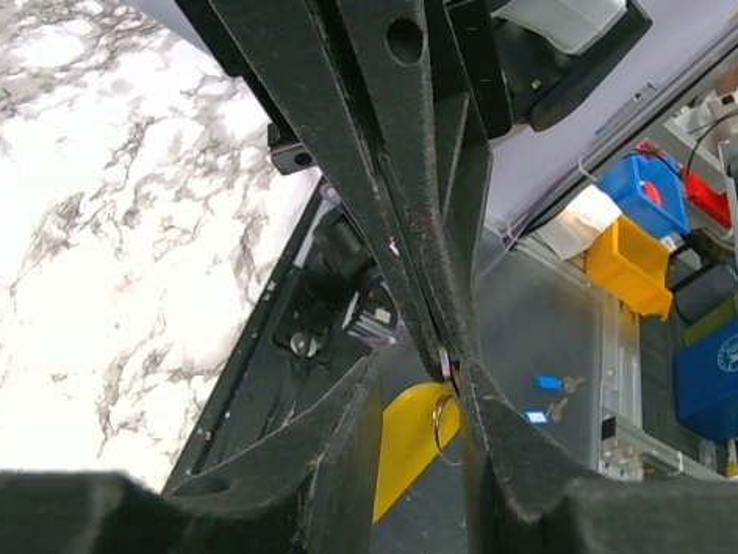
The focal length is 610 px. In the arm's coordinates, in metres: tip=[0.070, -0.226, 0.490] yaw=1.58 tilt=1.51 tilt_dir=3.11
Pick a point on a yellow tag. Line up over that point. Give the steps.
Yellow tag: pixel (408, 451)
Spot straight below the gripper: (420, 372)
Gap right in the picture ≈ 0.005 m
Gap up in the picture ≈ -0.014 m
Picture right, in the arm's axes = (cos(yaw), sin(yaw)) = (cos(1.58), sin(1.58)) = (-0.009, 1.000)
Picture up, in the arm's axes = (-sin(yaw), cos(yaw)) = (-1.000, -0.009)
Move = gap right * picture right + gap up * picture up = 0.005 * (-0.009, 1.000) + (-0.014) * (-1.000, -0.009) = (0.014, 0.005) m
New position = tip + move = (0.070, -0.226) + (0.014, 0.005) = (0.084, -0.221) m
Length of the move = sqrt(0.014^2 + 0.005^2) = 0.015 m
Lined up to begin with (within 0.02 m)? 0.015 < 0.02, so yes
